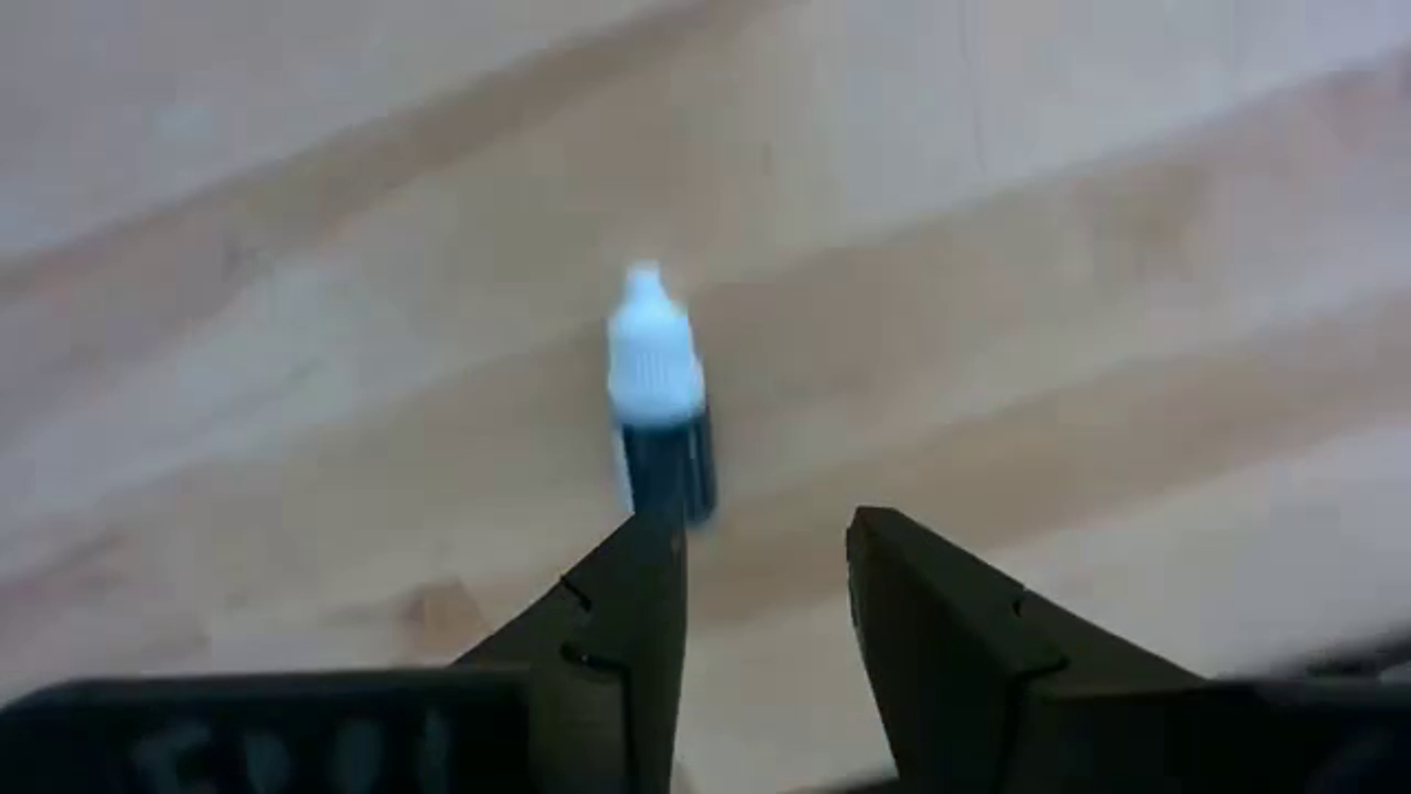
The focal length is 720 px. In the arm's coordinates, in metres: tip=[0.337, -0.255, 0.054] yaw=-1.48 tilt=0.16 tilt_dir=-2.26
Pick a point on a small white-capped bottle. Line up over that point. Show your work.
Small white-capped bottle: pixel (653, 365)
Spot straight below the gripper: (737, 404)
Offset right in the image ≈ -0.017 m
Offset up in the image ≈ 0.017 m
Image right, in the arm's axes = (cos(yaw), sin(yaw)) = (cos(-1.48), sin(-1.48)) = (0.091, -0.996)
Image up, in the arm's axes = (-sin(yaw), cos(yaw)) = (0.996, 0.091)
Move = offset right * image right + offset up * image up = -0.017 * (0.091, -0.996) + 0.017 * (0.996, 0.091) = (0.015, 0.018) m
New position = tip + move = (0.337, -0.255) + (0.015, 0.018) = (0.352, -0.237) m
Length of the move = sqrt(0.015^2 + 0.018^2) = 0.023 m
Lined up already (within 0.02 m)? 0.023 >= 0.02, so no
